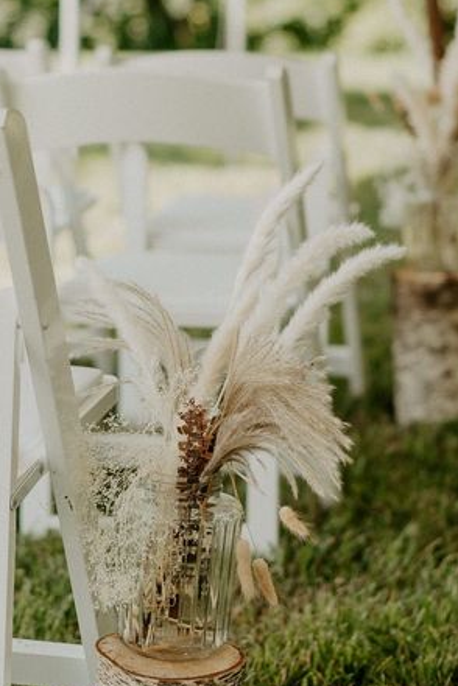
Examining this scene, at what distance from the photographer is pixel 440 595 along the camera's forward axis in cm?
250

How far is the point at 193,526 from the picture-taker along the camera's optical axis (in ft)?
5.38

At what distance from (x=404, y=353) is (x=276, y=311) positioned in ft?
6.88

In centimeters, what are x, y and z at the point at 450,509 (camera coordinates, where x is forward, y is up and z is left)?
(296, -35, -46)

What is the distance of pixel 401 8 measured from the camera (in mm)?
3508

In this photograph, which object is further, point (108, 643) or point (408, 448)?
point (408, 448)

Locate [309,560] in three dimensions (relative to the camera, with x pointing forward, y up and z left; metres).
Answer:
(2.66, -0.41, -0.15)

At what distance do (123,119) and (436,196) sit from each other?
1442 millimetres

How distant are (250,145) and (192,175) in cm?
627

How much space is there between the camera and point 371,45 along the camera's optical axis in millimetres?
17301

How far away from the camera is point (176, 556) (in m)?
1.63

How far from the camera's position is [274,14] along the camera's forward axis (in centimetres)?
1670

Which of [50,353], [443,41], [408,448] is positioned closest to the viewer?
[50,353]

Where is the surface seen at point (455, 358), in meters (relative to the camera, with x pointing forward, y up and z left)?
(3.65, -0.04, -0.58)

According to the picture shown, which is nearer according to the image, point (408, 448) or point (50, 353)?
point (50, 353)

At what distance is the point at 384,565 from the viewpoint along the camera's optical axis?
2.66 metres

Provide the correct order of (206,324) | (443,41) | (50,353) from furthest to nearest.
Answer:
(443,41), (206,324), (50,353)

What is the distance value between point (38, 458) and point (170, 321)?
0.24 metres

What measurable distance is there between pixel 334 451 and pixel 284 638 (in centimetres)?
70

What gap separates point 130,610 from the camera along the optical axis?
170cm

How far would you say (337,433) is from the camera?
63.4 inches

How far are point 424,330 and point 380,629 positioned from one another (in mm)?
1479

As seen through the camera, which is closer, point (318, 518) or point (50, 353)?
point (50, 353)
